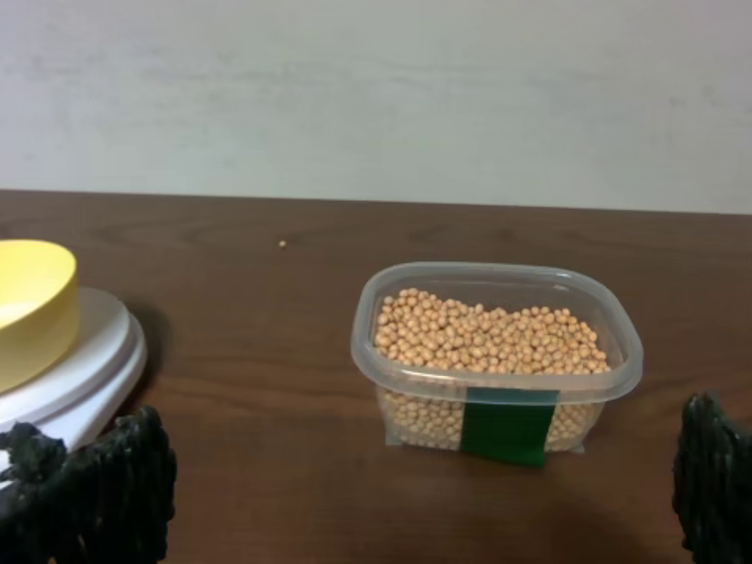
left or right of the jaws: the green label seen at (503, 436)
The green label seen at (503, 436) lies to the gripper's right.
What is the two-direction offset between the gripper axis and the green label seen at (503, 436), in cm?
Aligning the claw with the green label seen at (503, 436) in the gripper frame takes 4.9 centimetres right and 12.4 centimetres down.
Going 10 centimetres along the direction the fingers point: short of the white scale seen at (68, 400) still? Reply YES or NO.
YES.
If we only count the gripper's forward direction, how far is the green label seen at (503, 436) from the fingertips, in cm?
For the fingertips to be even with the green label seen at (503, 436), the arm must advance 14.7 centimetres.
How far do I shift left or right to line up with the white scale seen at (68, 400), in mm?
Relative to the jaws, the side-to-side position of the white scale seen at (68, 400) is 198 millimetres left.
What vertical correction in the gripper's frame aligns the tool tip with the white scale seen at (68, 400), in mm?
In the gripper frame, the vertical correction needed to align with the white scale seen at (68, 400) is 111 millimetres down.
